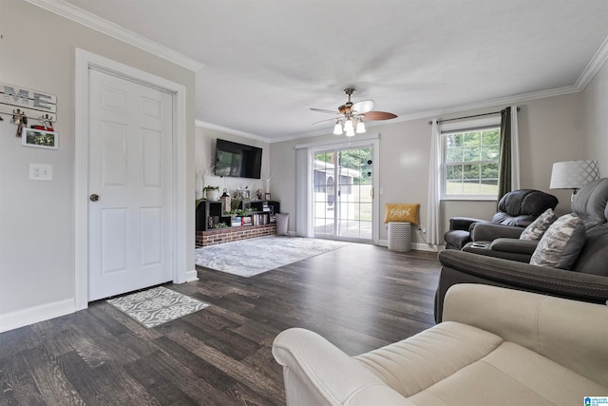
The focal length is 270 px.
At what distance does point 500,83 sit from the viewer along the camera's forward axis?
3.50 m

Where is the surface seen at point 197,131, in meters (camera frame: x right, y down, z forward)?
(-2.17, -1.45, 5.43)

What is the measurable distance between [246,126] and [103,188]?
148 inches

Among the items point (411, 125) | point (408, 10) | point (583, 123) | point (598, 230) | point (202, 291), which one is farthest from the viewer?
point (411, 125)

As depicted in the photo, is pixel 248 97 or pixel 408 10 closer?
pixel 408 10

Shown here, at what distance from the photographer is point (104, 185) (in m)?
2.41

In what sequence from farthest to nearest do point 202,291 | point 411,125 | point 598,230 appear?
point 411,125 → point 202,291 → point 598,230

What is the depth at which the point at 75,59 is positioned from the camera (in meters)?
2.20

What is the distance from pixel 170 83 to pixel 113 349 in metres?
2.47

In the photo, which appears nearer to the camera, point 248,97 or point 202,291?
point 202,291

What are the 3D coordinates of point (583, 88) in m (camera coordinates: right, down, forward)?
(3.64, -1.48, 3.47)

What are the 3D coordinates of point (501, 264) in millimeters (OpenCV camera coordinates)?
(986, 309, 1336)

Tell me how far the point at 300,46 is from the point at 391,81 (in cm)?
140

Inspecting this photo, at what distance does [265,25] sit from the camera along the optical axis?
2.36 meters

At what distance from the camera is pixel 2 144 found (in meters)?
1.89

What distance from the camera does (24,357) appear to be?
1.58 meters

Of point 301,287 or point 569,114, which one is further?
point 569,114

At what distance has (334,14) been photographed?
222 centimetres

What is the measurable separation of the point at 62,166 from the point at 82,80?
744 millimetres

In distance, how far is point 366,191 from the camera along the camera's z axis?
559cm

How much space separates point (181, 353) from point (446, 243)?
3.24m

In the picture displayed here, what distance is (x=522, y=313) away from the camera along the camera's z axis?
0.95m

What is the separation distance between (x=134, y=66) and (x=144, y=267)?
1.98m
